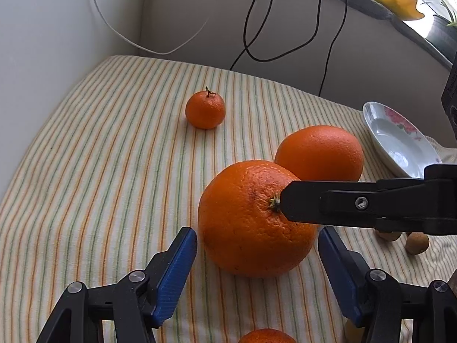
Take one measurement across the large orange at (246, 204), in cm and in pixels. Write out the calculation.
True span ≈ 6.6 cm
Edge pixels: (231, 165), (274, 275)
Apparent span = sqrt((274 - 231)^2 + (275 - 165)^2) = 118 px
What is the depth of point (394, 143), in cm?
32.0
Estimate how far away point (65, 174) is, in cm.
13.1
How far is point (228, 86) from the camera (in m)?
0.270
